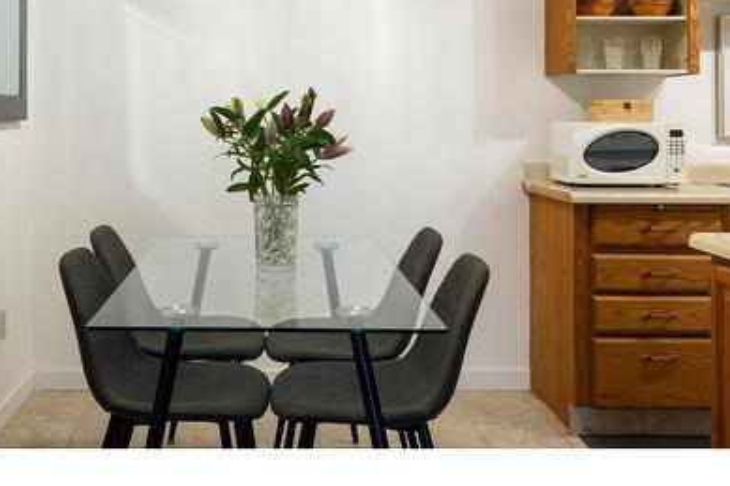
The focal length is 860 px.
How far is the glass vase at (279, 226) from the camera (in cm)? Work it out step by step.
Opposite edges: (277, 194), (274, 267)
Physical size: about 20.5 cm
Apparent size = sqrt((277 - 274)^2 + (267 - 194)^2) = 73 px
Distance from the camera = focal length * physical size / apparent size = 860 * 20.5 / 73 = 241.5 cm
